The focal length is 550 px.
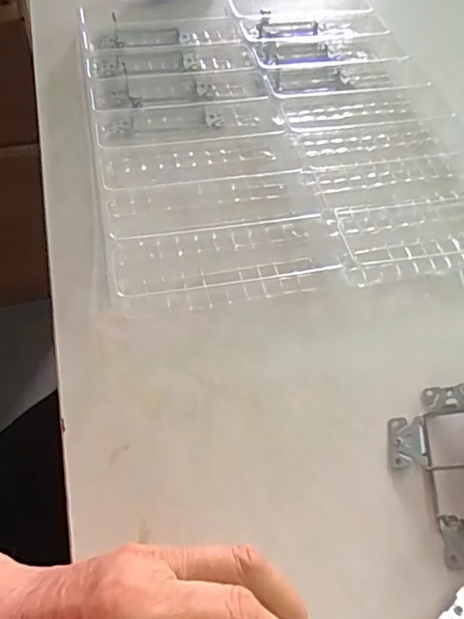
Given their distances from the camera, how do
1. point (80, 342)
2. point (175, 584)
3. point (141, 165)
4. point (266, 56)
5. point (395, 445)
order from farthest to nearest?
point (266, 56) > point (141, 165) > point (80, 342) > point (395, 445) > point (175, 584)

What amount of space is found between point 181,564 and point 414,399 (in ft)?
0.63

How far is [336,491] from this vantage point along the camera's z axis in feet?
1.07

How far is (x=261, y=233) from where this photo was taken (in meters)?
0.44

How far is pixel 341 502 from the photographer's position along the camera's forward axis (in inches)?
12.72

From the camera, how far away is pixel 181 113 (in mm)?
505

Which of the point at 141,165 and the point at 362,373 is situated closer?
the point at 362,373

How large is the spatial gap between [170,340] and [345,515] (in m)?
0.15

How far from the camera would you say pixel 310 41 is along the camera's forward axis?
0.59 m

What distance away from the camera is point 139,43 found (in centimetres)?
60.1

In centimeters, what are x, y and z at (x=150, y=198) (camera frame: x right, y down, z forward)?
(-6.6, -9.0, 44.1)

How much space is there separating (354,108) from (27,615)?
1.576ft

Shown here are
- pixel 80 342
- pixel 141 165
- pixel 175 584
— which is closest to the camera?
pixel 175 584

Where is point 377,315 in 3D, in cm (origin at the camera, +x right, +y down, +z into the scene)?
(10.6, 0.4, 39.8)

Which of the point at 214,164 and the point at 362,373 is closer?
the point at 362,373

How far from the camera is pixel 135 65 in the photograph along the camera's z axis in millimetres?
554

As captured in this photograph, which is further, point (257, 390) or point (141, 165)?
point (141, 165)

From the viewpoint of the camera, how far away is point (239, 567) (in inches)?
9.61

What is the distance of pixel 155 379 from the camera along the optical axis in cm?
36.1

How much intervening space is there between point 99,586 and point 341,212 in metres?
0.33

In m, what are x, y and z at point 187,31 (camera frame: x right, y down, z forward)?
(-0.050, -0.311, 0.596)

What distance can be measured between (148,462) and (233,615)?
119 millimetres

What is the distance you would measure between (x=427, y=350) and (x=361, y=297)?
0.197 ft
